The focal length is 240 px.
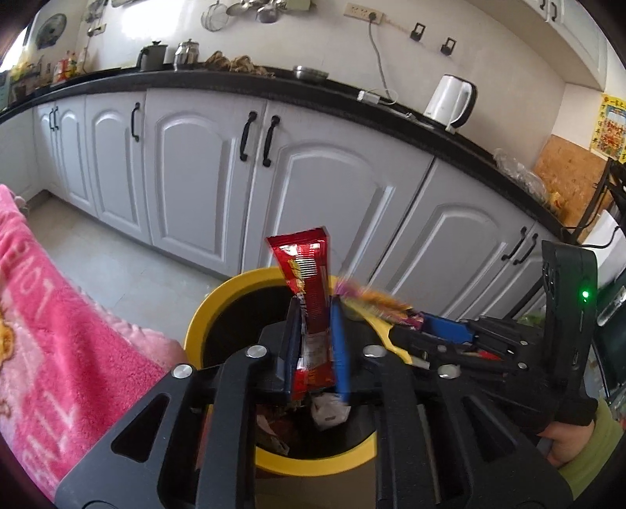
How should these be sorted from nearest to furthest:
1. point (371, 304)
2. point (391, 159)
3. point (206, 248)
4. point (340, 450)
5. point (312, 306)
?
point (312, 306) → point (371, 304) → point (340, 450) → point (391, 159) → point (206, 248)

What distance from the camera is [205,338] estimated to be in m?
0.234

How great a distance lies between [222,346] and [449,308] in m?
0.749

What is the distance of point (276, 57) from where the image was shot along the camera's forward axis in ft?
2.628

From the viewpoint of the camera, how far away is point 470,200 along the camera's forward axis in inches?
19.56

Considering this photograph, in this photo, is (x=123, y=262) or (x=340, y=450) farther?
(x=123, y=262)

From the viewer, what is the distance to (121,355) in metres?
0.134

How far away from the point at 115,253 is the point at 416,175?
1.190 metres

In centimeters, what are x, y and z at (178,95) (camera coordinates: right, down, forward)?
(-34.8, -39.7, 45.9)

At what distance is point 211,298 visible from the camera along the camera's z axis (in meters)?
0.263

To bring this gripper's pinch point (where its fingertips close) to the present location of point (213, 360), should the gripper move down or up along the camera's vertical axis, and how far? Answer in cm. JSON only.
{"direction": "down", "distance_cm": 9.4}

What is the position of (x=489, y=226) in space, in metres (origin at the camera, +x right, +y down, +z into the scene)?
(0.477, -0.061, 0.523)

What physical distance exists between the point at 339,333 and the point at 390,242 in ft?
1.867

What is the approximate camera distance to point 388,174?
510mm

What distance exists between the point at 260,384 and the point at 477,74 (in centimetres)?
125.4

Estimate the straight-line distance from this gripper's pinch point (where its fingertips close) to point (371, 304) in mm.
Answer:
65

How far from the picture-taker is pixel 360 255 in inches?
26.05

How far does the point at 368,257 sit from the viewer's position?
661 millimetres

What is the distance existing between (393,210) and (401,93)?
64.2 cm

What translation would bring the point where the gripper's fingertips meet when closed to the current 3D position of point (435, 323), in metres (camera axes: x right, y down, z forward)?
(0.107, 0.030, 0.055)

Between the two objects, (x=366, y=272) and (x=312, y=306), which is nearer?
(x=312, y=306)

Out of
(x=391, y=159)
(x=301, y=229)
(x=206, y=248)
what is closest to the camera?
(x=391, y=159)

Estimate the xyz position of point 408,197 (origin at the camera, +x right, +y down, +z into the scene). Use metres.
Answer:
(0.226, -0.123, 0.533)

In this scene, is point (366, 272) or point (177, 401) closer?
point (177, 401)

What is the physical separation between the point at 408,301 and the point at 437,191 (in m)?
0.383

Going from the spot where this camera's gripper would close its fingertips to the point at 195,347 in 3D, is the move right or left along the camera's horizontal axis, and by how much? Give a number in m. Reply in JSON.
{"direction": "left", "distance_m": 0.122}

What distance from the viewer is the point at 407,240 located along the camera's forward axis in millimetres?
603
